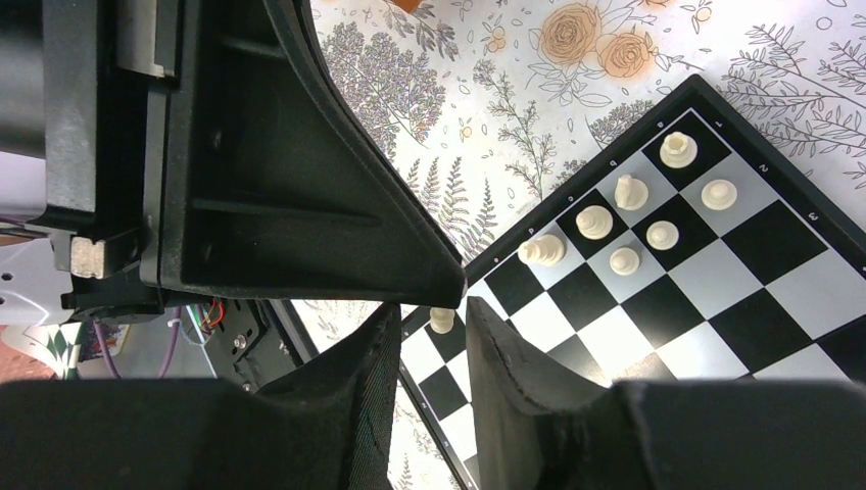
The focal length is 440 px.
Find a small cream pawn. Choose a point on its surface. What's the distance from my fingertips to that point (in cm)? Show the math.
Where the fingertips would meet: pixel (434, 304), depth ≈ 14.9 cm
Small cream pawn: pixel (542, 250), depth ≈ 27.1 cm
Forward = object depth - fingertip depth = 27.1 - 14.9 = 12.2 cm
Right of the fingertips ≈ 6.5 cm
Down from the fingertips ≈ -1.8 cm
Straight-line distance = sqrt(forward^2 + right^2 + down^2) = sqrt(12.2^2 + 6.5^2 + (-1.8)^2) = 13.9 cm
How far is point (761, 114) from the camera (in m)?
0.233
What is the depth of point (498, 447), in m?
0.069
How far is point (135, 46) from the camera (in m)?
0.095
